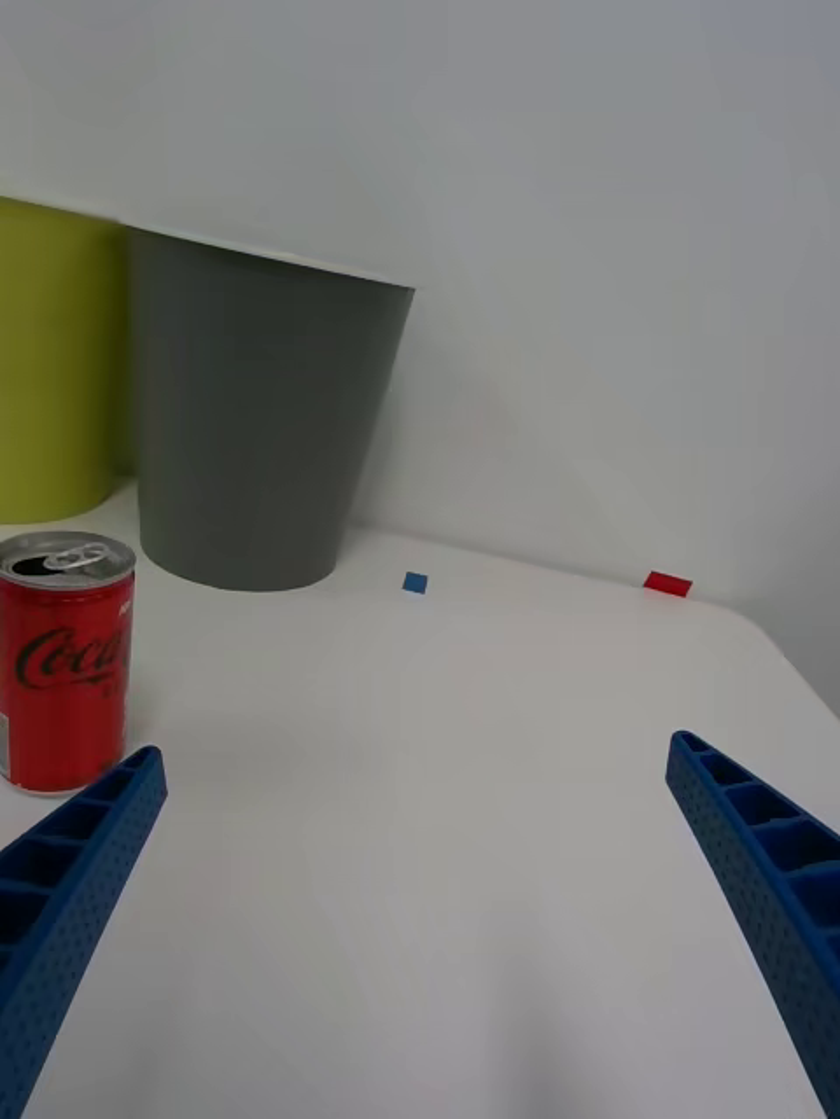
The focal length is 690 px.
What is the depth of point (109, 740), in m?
0.296
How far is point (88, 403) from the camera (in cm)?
52.6
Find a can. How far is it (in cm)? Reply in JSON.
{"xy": [67, 663], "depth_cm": 26.3}
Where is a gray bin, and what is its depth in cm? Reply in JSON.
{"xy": [263, 422], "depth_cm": 44.5}
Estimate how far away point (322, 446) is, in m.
0.472
